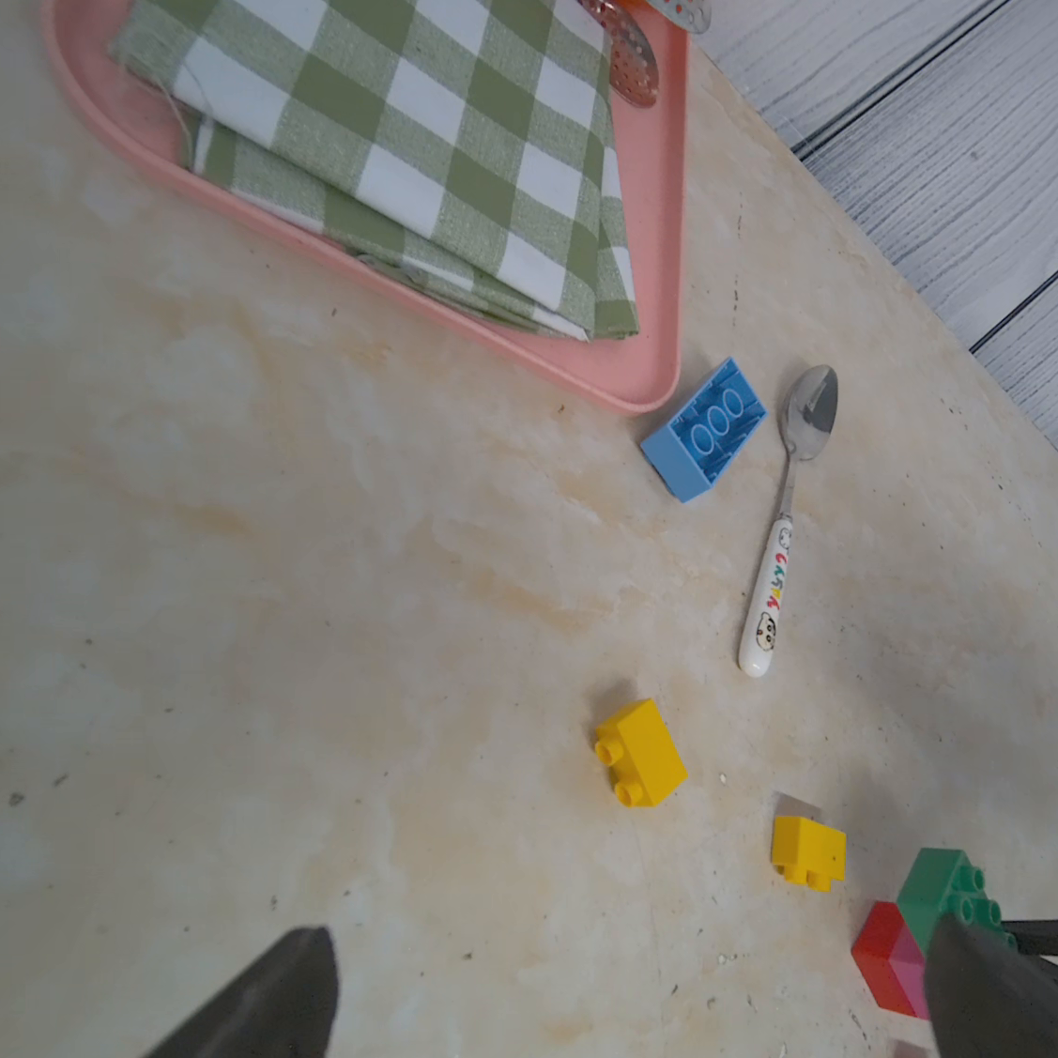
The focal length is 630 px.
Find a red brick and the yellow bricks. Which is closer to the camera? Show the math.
Red brick: pixel (881, 953), depth ≈ 28.5 cm
Yellow bricks: pixel (639, 754), depth ≈ 22.8 cm
Compare the depths: 22.8 < 28.5
Closer: yellow bricks
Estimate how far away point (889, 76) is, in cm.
42.2
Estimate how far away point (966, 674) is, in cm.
42.2
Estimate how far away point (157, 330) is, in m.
0.177
